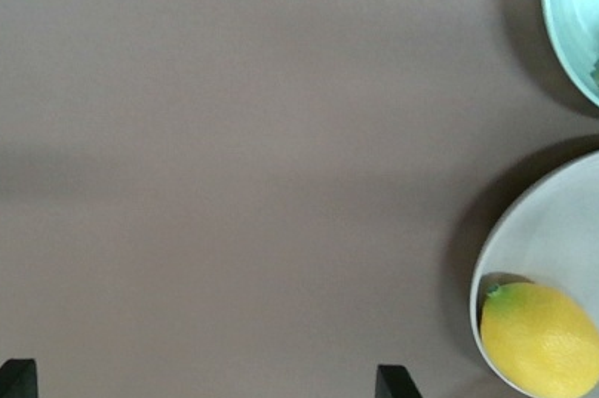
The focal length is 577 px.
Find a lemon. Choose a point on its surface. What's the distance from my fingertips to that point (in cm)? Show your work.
Where the fingertips would meet: pixel (207, 392), depth ≈ 16.4 cm
Lemon: pixel (543, 342), depth ≈ 34.4 cm
Forward = object depth - fingertip depth = 34.4 - 16.4 = 18.0 cm
Right of the fingertips ≈ 19.1 cm
Down from the fingertips ≈ 3.9 cm
Total distance = √(forward² + right² + down²) = √(18.0² + 19.1² + 3.9²) = 26.5 cm
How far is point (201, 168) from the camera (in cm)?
36.0
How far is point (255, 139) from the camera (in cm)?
35.5
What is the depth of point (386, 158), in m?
0.363
